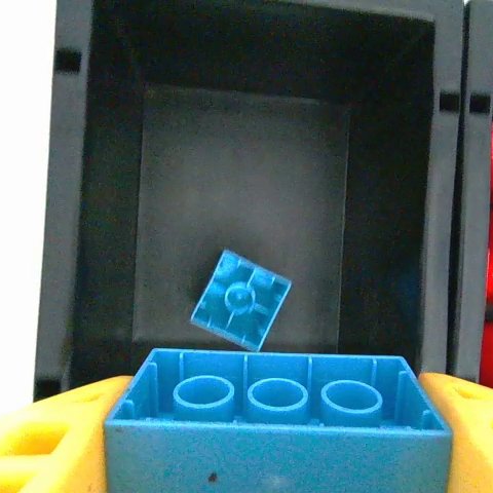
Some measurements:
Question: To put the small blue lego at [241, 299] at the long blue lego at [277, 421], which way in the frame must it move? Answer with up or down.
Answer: Down

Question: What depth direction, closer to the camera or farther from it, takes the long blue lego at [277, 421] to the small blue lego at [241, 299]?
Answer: Farther

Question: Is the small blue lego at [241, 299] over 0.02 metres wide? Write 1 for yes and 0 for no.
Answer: 1

